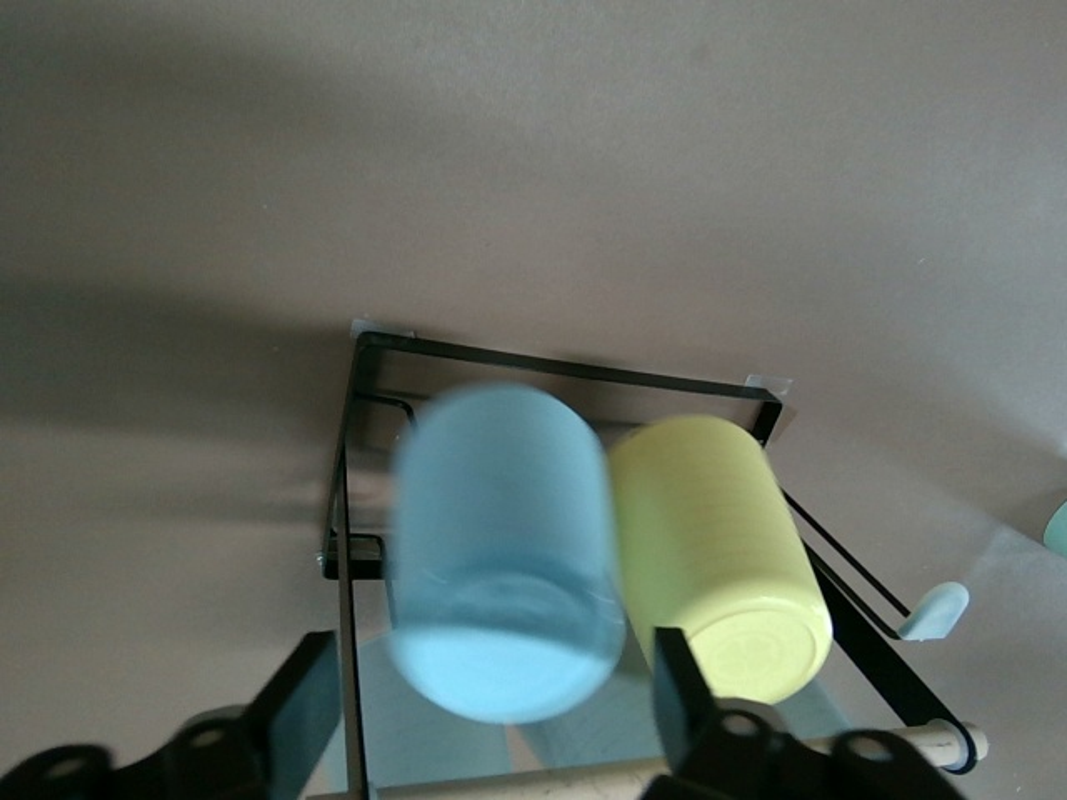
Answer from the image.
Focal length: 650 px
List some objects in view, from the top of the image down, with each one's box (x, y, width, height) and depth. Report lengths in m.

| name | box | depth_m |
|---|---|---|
| black metal rack | [320, 332, 657, 458] | 0.295 |
| blue plastic cup | [388, 383, 237, 340] | 0.153 |
| yellow plastic cup | [609, 415, 223, 288] | 0.192 |

